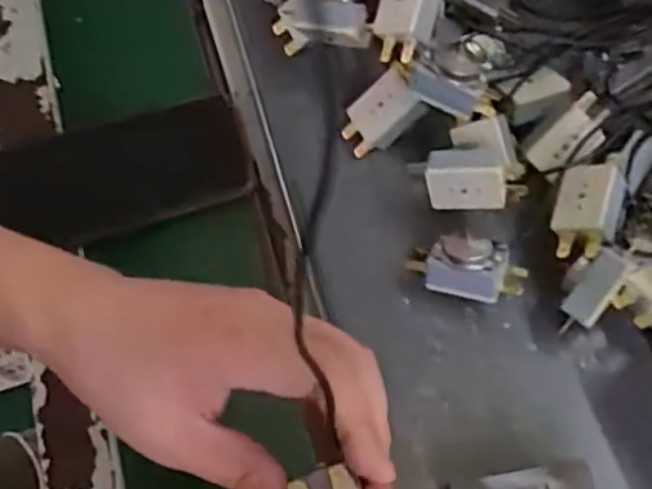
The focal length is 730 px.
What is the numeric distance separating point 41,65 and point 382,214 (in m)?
0.250

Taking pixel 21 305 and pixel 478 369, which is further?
pixel 478 369

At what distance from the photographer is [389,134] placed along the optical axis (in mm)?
405

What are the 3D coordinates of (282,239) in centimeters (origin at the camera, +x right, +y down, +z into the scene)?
(-2.6, -0.3, 43.2)

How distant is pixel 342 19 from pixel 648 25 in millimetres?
177

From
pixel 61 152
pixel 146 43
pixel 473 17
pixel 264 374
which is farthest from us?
pixel 146 43

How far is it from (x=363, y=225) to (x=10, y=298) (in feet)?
0.615

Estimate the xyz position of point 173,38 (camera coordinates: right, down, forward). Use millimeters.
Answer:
(-227, -309, 1104)

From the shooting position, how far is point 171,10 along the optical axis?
41.45 inches

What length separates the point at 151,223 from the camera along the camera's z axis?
0.445 m

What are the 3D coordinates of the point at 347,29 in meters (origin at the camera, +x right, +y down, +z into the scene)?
(0.012, -0.115, 0.391)

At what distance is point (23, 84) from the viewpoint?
48.8 cm

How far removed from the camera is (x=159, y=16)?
107.5cm

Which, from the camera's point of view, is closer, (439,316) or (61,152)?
(439,316)

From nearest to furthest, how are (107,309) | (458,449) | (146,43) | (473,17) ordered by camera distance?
(107,309)
(458,449)
(473,17)
(146,43)

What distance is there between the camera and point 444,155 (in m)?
0.370

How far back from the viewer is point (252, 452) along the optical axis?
0.850ft

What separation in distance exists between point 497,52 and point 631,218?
0.383ft

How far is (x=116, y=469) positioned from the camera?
0.388 metres

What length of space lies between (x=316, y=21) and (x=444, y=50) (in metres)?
0.075

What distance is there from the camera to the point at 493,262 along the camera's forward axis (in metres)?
0.359

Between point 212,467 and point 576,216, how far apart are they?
0.705 feet

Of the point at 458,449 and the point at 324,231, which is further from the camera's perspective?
the point at 324,231
